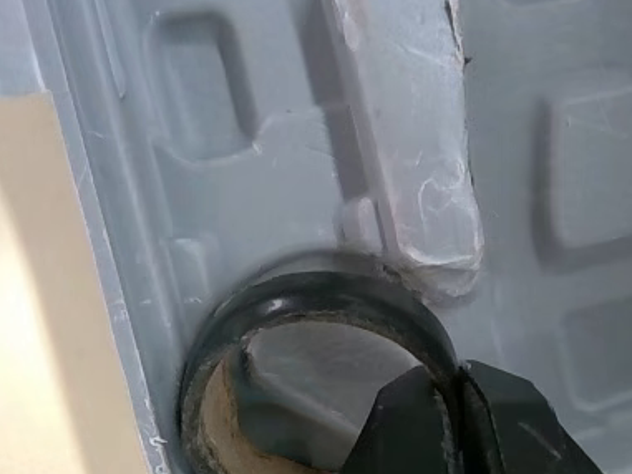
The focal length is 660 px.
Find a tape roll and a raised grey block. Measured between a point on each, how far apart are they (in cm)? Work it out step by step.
Tape roll: at (221, 441), depth ≈ 9.8 cm
Raised grey block: at (402, 103), depth ≈ 10.4 cm
Difference in the image plane ≈ 5.9 cm
Depth difference = 10.4 - 9.8 = 0.6 cm
Distance = √(difference in the image plane² + depth difference²) = √(5.9² + 0.6²) = 5.9 cm
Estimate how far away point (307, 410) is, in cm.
10.4
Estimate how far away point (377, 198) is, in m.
0.106
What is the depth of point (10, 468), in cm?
11.4
